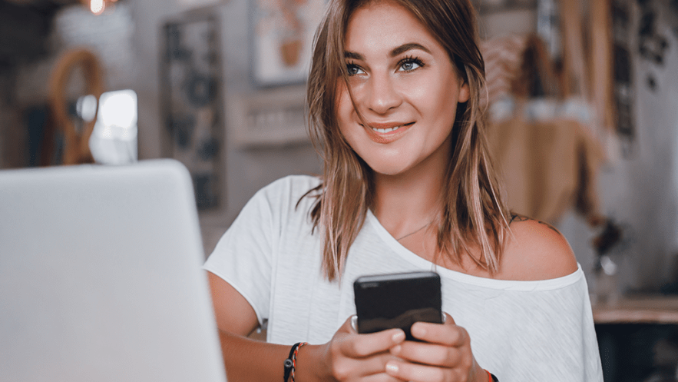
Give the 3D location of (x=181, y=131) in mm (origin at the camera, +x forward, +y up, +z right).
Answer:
(3576, 319, -839)

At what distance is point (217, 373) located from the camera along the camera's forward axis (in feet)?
1.52

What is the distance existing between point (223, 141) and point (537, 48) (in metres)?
1.65

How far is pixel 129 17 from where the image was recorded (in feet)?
19.6

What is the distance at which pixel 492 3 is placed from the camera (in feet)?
11.3

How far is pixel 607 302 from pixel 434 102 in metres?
2.24

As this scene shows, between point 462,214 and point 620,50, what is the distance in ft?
13.4

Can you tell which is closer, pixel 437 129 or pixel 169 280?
pixel 169 280

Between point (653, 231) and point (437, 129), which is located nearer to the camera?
point (437, 129)

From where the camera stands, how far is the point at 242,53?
347 cm

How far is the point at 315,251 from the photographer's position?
47.8 inches

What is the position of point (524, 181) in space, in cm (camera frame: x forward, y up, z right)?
(245, 4, 68)

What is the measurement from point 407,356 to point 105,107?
5570 millimetres

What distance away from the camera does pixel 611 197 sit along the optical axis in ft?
14.6

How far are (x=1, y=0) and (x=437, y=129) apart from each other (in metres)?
6.28

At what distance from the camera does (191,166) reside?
3.50 m

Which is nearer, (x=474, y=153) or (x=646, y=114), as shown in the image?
(x=474, y=153)

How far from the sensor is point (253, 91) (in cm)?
336

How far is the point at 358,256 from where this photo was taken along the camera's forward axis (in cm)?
117

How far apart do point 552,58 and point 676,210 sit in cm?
399

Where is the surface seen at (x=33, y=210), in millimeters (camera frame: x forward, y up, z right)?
(496, -14, -227)

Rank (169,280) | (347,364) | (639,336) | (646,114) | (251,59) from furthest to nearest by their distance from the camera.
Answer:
(646,114)
(251,59)
(639,336)
(347,364)
(169,280)

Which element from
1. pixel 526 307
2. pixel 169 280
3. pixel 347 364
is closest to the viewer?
pixel 169 280
